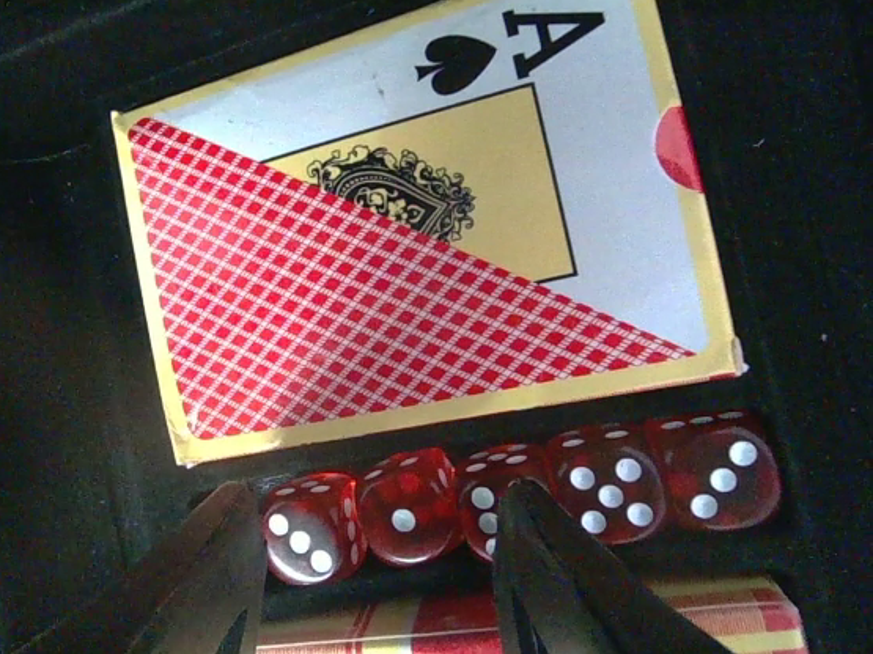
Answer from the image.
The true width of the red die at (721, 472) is 15 mm.
